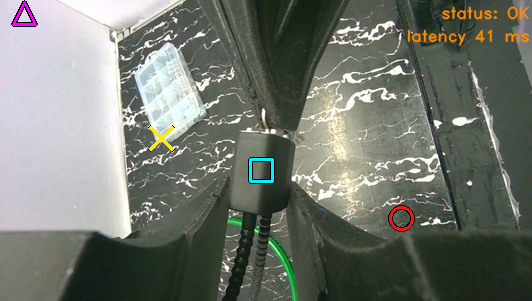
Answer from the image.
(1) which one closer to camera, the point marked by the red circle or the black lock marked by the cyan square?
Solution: Of the point marked by the red circle and the black lock marked by the cyan square, the lower depth value goes to the black lock marked by the cyan square.
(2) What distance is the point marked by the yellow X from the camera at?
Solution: The range from the camera to the point marked by the yellow X is 61.6 centimetres.
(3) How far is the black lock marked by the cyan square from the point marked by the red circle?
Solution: As the crow flies, the black lock marked by the cyan square to the point marked by the red circle is 39.9 centimetres.
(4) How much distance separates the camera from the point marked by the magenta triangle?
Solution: Looking through the camera, the point marked by the magenta triangle is about 61.2 centimetres away.
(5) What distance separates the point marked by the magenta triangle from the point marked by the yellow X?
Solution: The 3D distance between the point marked by the magenta triangle and the point marked by the yellow X comes to 42.5 centimetres.
